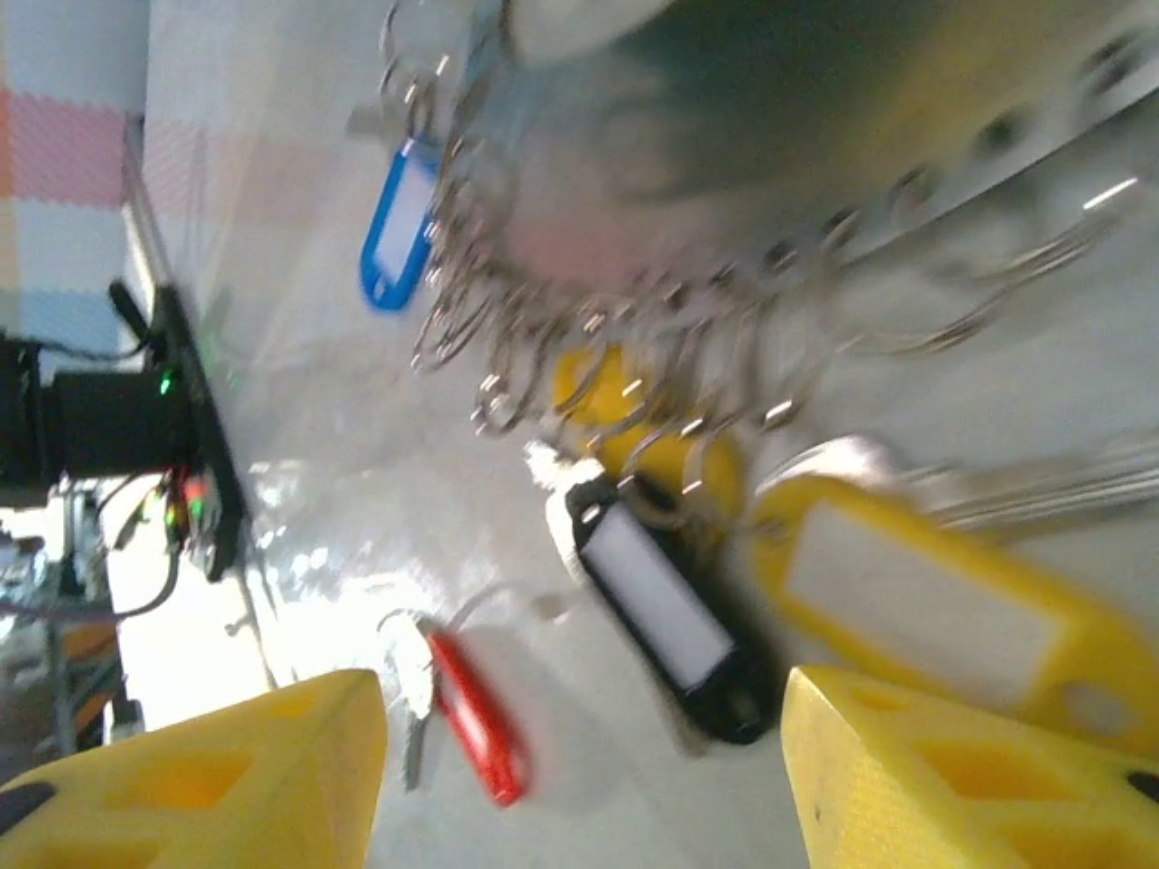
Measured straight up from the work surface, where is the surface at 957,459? approx. 0.0 inches
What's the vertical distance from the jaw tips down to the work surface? approx. 1.2 inches
